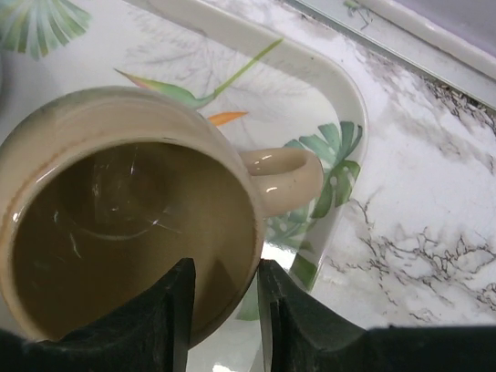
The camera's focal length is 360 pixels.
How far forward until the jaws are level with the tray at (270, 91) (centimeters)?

11.1 centimeters.

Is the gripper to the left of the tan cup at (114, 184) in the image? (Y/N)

N.

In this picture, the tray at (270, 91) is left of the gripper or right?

Right.

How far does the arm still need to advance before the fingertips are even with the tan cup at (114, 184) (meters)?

0.043 meters.

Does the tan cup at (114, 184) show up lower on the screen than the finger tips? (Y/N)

N.

